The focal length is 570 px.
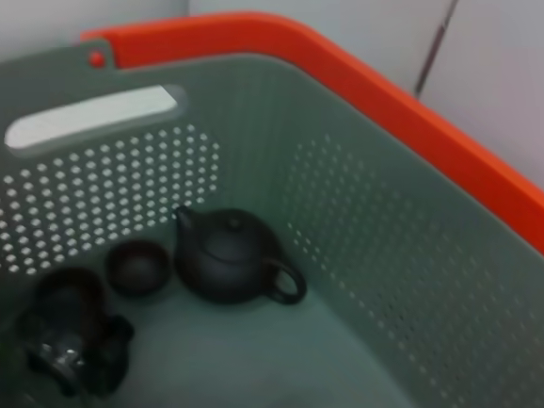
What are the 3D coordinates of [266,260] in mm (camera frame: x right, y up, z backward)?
(-4, -40, -404)

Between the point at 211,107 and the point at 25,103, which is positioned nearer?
the point at 25,103

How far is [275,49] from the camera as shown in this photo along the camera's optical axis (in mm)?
365

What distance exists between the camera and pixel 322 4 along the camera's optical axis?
0.523 metres

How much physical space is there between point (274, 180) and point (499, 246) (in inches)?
7.11

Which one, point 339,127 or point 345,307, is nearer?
point 339,127

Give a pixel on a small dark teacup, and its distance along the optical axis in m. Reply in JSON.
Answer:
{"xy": [138, 266], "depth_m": 0.415}

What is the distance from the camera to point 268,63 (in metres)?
0.368

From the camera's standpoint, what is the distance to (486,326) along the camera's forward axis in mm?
319

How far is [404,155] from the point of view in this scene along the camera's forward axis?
323 mm

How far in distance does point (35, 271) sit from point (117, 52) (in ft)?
0.529

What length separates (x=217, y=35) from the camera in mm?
350

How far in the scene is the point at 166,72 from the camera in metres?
0.343

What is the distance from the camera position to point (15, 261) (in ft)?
1.204

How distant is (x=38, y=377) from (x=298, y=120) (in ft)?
0.771

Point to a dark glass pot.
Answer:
(72, 331)

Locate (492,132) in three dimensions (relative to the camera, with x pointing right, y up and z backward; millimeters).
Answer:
(158, 51, -415)

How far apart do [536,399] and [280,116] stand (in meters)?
0.229

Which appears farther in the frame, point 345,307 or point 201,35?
point 345,307
